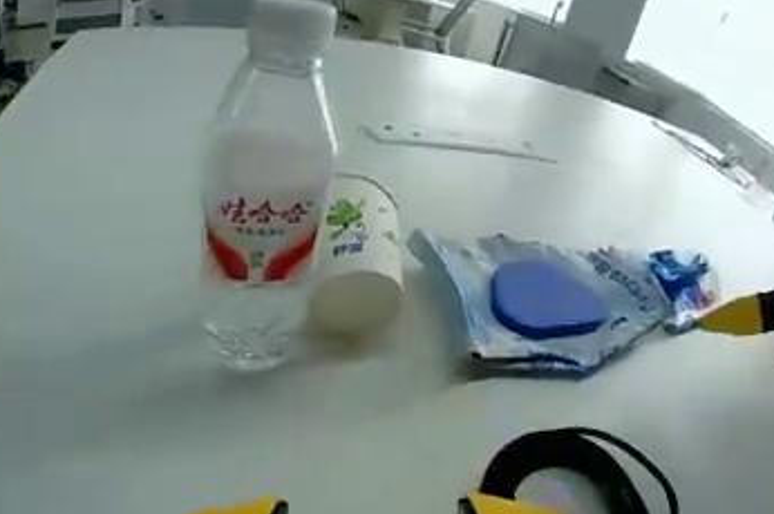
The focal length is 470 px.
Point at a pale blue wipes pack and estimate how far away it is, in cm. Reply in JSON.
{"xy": [636, 305], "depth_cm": 34.6}
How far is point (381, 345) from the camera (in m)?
0.274
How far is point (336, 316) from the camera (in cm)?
26.1
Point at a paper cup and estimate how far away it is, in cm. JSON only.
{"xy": [356, 293], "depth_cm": 24.9}
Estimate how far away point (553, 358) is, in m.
0.288
